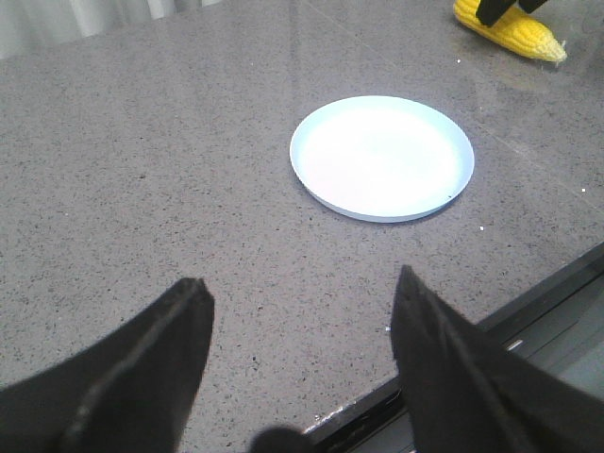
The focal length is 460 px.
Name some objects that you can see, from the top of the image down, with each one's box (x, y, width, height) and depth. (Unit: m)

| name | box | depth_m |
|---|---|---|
| yellow corn cob | [454, 0, 112, 62] | 0.600 |
| white plate | [290, 96, 184, 127] | 0.478 |

